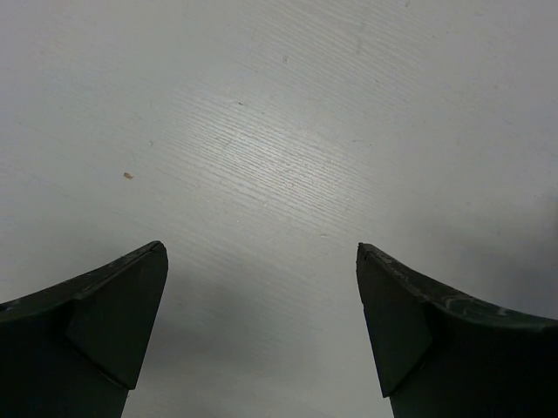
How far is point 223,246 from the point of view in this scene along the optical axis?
26.5cm

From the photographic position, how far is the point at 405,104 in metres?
0.290

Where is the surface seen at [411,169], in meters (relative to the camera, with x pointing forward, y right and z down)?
(0.291, 0.119, -0.037)

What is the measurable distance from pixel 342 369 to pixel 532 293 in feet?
0.627

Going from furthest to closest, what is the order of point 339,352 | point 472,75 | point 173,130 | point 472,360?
point 472,75 > point 339,352 > point 173,130 > point 472,360

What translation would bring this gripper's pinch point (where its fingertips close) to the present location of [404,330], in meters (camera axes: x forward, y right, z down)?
(-0.056, 0.042, 0.016)

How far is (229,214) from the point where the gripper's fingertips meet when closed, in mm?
120

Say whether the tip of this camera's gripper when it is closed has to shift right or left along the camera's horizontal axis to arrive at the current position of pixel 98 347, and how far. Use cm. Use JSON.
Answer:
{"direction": "left", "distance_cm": 4.2}

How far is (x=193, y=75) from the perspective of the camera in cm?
26.2

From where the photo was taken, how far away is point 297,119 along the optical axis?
0.275 meters

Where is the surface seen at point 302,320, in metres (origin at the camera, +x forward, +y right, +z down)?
(0.275, 0.025, 0.087)

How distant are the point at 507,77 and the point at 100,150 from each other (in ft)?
1.158

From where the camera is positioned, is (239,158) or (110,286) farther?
(239,158)

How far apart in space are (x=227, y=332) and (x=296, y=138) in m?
0.162

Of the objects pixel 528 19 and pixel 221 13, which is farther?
pixel 528 19

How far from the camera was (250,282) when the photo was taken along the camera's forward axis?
268mm

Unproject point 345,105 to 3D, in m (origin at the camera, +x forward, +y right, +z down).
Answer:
(0.282, 0.060, -0.088)

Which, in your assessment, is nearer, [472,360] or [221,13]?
[472,360]

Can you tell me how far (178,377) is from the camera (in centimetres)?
25.9

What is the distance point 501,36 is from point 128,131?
1.095 ft

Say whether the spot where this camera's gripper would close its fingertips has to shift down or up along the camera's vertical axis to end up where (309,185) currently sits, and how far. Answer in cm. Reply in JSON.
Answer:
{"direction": "up", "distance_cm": 3.8}

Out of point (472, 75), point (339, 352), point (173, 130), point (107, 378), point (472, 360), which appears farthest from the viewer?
point (472, 75)

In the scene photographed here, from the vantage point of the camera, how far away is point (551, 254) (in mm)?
313

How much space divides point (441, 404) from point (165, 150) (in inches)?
9.26

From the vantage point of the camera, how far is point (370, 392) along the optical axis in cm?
28.3

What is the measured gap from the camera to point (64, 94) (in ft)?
0.810

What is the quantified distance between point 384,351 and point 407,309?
0.027 meters
